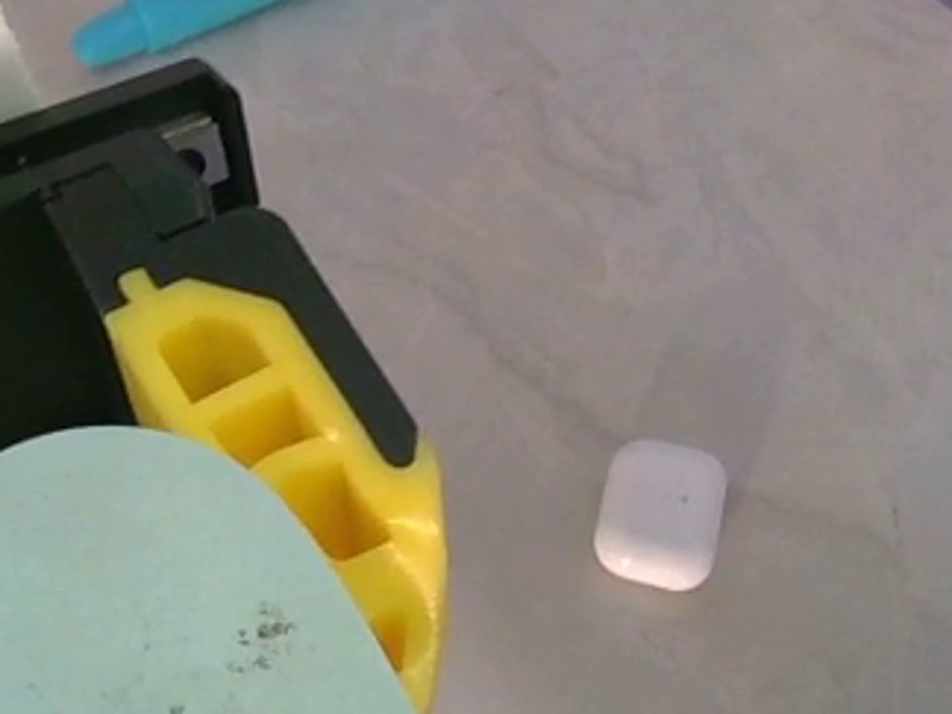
Q: If I push the white case located at 656,512 from its right side, will it move away from the centre or toward the centre of the photo?
A: Toward the centre.
Q: From the middle of the image, which direction, left or right, should a sideways sweep go so that it reaches the border having never met the white case located at 656,512?
A: Left.
